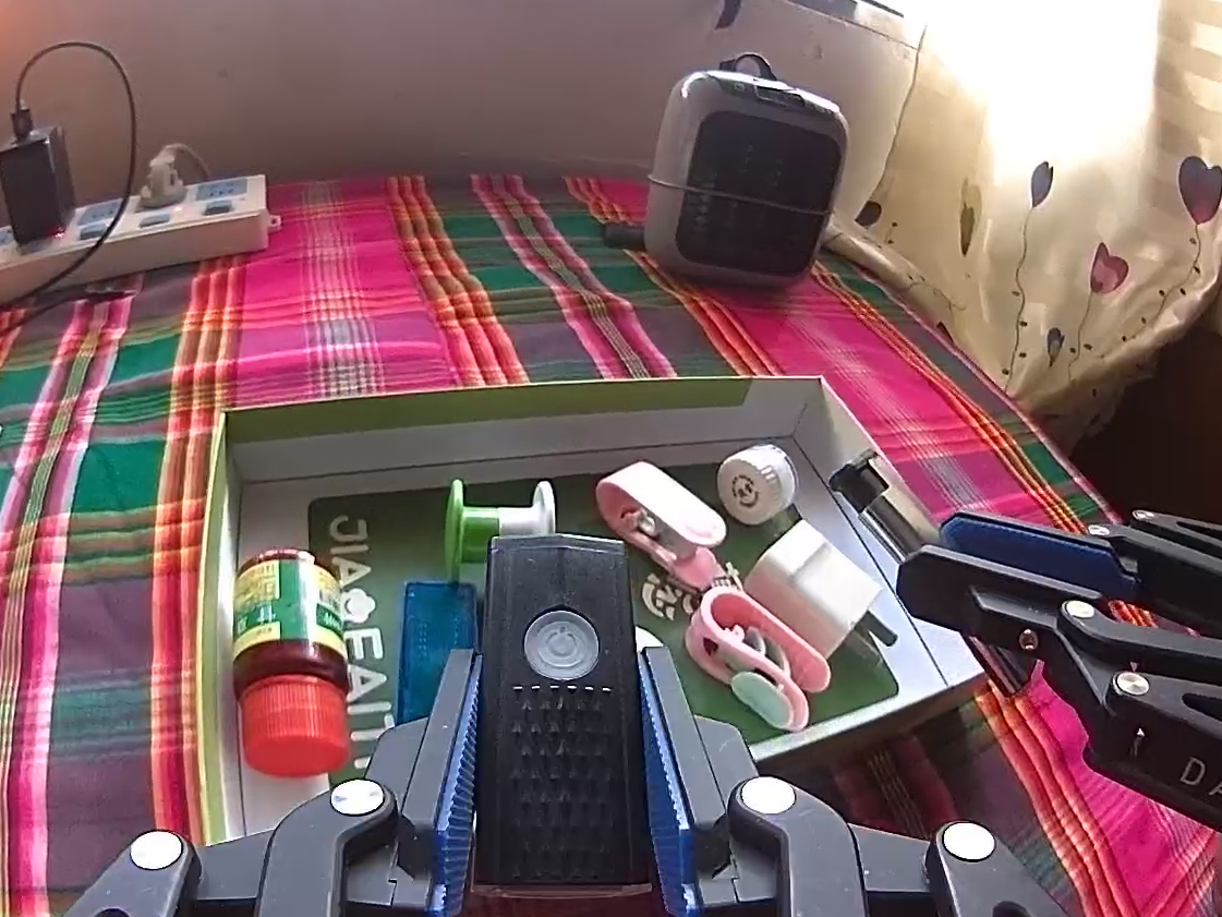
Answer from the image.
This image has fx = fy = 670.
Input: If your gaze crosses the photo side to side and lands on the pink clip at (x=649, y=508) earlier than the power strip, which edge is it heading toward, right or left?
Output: left
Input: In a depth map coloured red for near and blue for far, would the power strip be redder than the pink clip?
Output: no
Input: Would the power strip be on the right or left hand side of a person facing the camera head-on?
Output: right
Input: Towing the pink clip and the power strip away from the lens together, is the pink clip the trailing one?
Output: yes
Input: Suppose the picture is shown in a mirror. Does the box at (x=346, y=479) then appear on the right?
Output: yes
